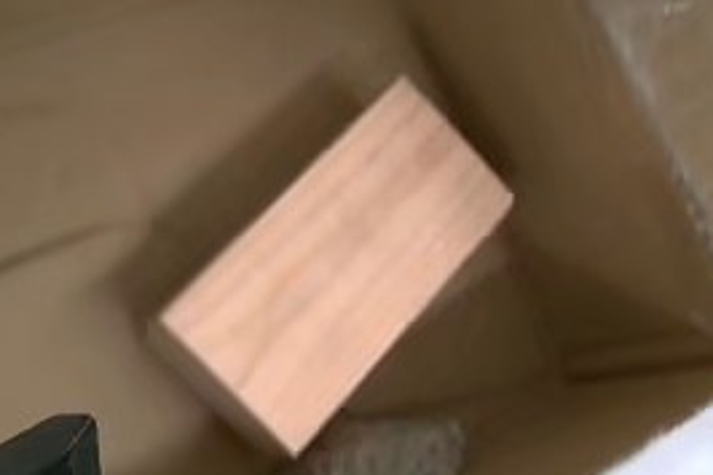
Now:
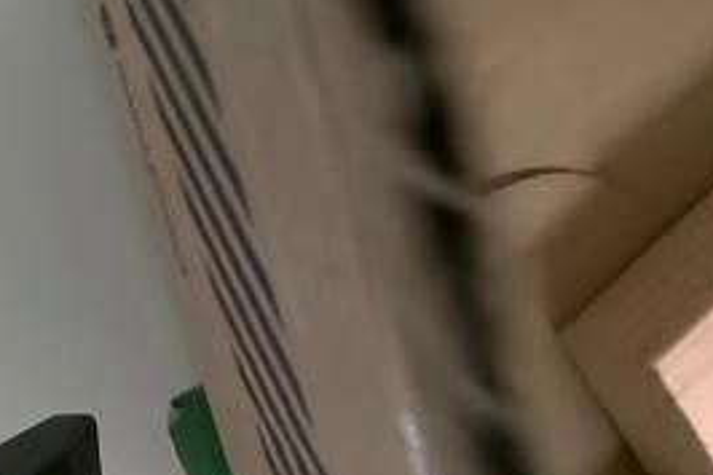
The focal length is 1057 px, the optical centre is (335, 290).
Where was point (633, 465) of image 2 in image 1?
[224, 427]
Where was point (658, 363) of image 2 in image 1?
[161, 318]
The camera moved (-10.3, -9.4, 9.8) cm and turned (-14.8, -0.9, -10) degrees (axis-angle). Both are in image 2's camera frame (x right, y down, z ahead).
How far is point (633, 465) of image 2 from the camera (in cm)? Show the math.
Same point in image 1: (224, 427)
Lens distortion: small
Without the rotation = (224, 427) rotated by (14.8, 0.9, 10) degrees = (242, 134)
Parallax in x = 242 - 633 = -391 px
Pixels from centre = 242 - 335 = -93 px
Depth = (focal length * move right - pixels from centre * move ahead) / parallax = (1057 * (-10.3) - (-93) * 9.8) / (-391) = (-10887.1 - (-911.4)) / (-391) = -9975.7 / (-391) = 25.5 cm
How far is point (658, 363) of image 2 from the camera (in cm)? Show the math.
Same point in image 1: (161, 318)
Lens distortion: small
Without the rotation = (161, 318) rotated by (14.8, 0.9, 10) degrees = (195, 12)
Parallax in x = 195 - 658 = -463 px
Pixels from centre = 195 - 335 = -140 px
Depth = (focal length * move right - pixels from centre * move ahead) / parallax = (1057 * (-10.3) - (-140) * 9.8) / (-463) = (-10887.1 - (-1372)) / (-463) = -9515.1 / (-463) = 20.6 cm
